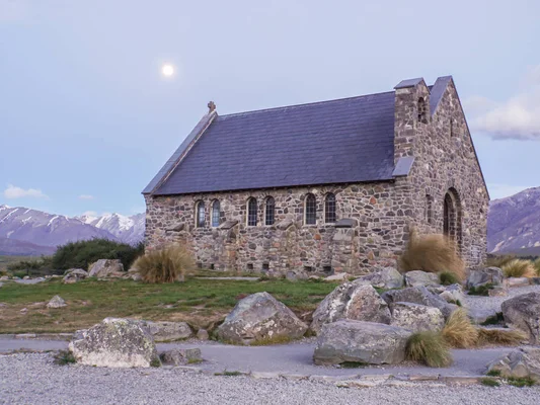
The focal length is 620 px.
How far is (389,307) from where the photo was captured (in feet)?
44.3

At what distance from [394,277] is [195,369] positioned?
11439 millimetres

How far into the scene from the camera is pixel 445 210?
30414mm

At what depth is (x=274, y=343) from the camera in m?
13.0

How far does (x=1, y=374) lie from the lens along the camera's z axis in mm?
8921

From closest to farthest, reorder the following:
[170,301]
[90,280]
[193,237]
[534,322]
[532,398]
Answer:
[532,398], [534,322], [170,301], [90,280], [193,237]

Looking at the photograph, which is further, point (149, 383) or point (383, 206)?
point (383, 206)

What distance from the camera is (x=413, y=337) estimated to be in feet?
33.8

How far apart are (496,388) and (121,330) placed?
5.74 m

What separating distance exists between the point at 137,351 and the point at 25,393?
2140mm

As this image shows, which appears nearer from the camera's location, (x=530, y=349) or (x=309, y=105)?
(x=530, y=349)

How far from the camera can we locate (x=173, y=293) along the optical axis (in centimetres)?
2000

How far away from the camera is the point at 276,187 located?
29468 mm

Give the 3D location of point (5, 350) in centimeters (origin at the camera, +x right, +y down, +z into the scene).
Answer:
(-465, 261, 1091)

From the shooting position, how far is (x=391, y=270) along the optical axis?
66.5ft

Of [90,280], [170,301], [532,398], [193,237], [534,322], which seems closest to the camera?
[532,398]

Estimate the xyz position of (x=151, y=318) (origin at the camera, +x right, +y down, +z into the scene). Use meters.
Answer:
(-2.98, 2.92, 15.53)

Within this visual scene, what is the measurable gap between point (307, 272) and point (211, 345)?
1569 centimetres

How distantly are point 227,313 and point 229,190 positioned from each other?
15.6 m

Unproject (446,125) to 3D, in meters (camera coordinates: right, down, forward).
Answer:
(8.54, -3.75, 29.70)

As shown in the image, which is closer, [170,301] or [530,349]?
[530,349]

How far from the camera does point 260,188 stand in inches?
1177

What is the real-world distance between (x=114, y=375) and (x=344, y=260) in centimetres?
1834
